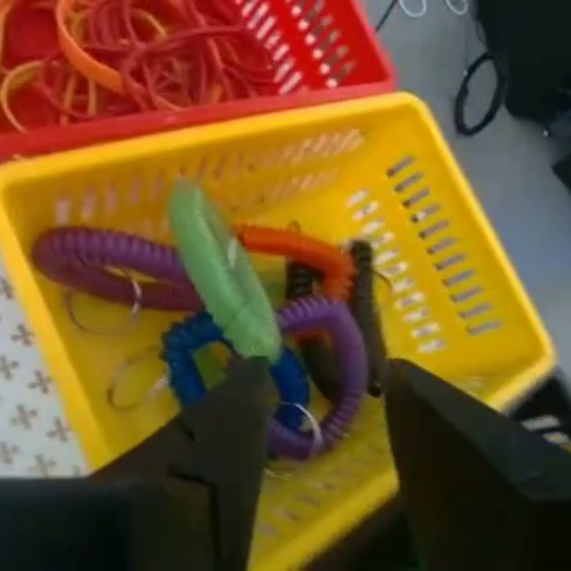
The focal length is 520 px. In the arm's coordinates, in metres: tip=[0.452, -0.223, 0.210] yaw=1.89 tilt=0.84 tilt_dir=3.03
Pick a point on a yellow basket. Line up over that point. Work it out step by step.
Yellow basket: at (482, 270)
Going straight down, the gripper lands at: (220, 421)
Error right in the image: about 0.084 m
Error up in the image: about 0.054 m
Image right, in the arm's axes = (cos(yaw), sin(yaw)) = (cos(1.89), sin(1.89)) = (-0.314, 0.949)
Image up, in the arm's axes = (-sin(yaw), cos(yaw)) = (-0.949, -0.314)
Move = error right * image right + error up * image up = 0.084 * (-0.314, 0.949) + 0.054 * (-0.949, -0.314) = (-0.078, 0.063) m
Goal = tip + move = (0.452, -0.223) + (-0.078, 0.063) = (0.374, -0.160) m
Length of the move = sqrt((-0.078)^2 + 0.063^2) = 0.100 m
Lined up already (within 0.02 m)? 0.100 >= 0.02, so no
